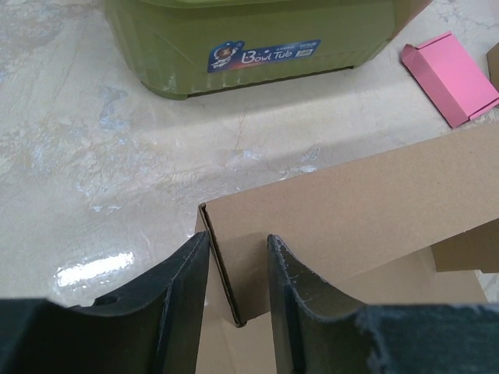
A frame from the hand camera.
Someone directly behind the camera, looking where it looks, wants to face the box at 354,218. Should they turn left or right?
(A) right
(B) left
A
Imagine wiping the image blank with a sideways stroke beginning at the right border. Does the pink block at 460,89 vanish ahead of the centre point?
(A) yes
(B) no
A
